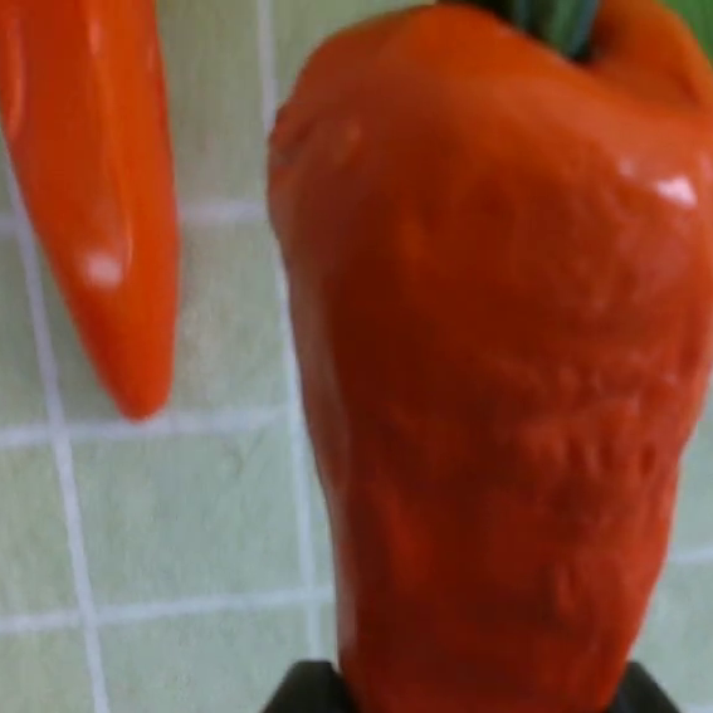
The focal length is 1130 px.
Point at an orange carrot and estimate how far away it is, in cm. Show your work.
Position in the image: (69, 47)
Endpoints: (29, 212), (173, 193)
Apparent size = √((173 - 29)² + (212 - 193)²) = 145 px
Actual size ≈ 2.5 cm
Distance = focal length × actual size / apparent size = 1130 × 2.5 / 145 = 19.5 cm
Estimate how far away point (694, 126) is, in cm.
8.0
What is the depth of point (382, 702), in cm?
10.0
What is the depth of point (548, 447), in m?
0.086
